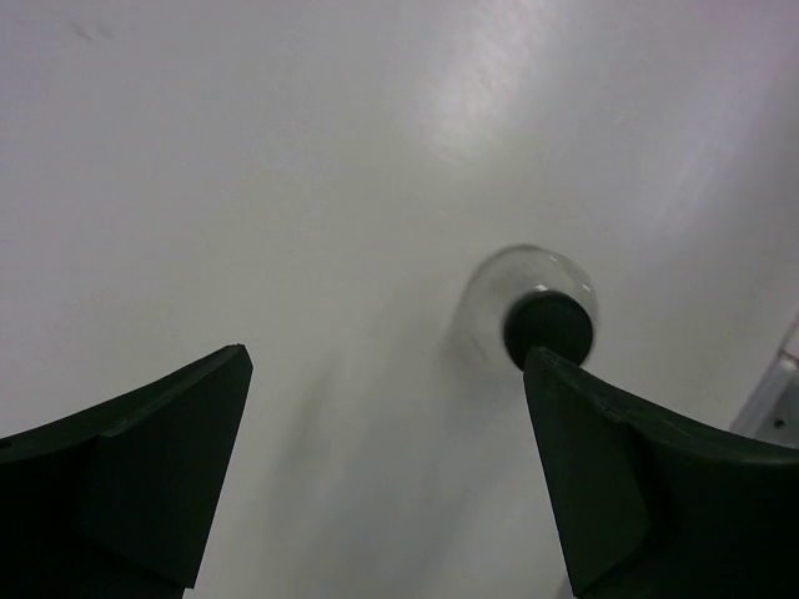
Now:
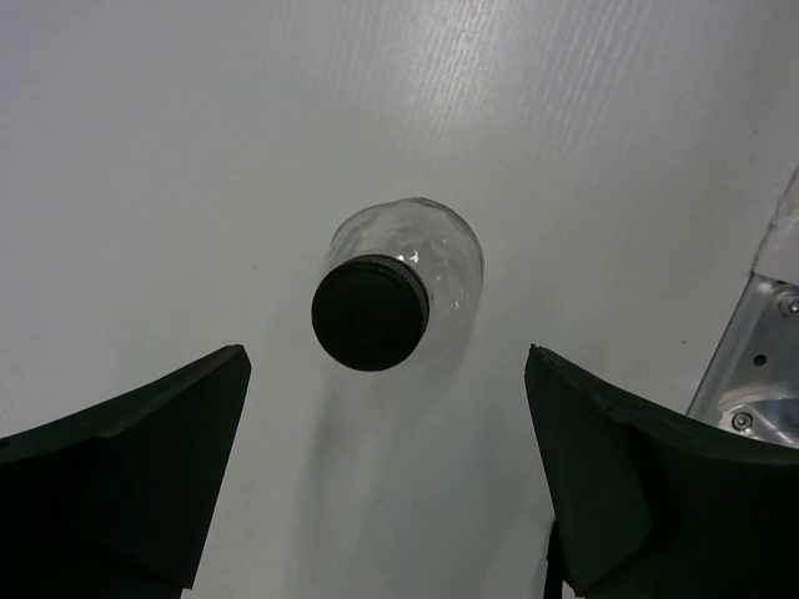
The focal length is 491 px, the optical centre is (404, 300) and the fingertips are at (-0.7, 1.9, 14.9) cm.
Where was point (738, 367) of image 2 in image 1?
[761, 427]
